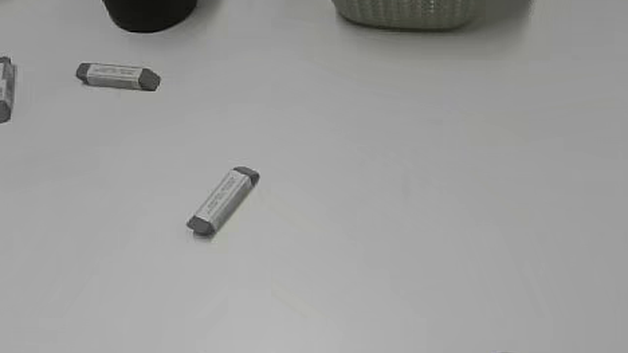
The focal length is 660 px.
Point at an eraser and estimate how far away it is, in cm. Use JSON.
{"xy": [224, 199], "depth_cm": 44.7}
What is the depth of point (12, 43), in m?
0.562
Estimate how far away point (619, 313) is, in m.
0.393
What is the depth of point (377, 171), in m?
0.462
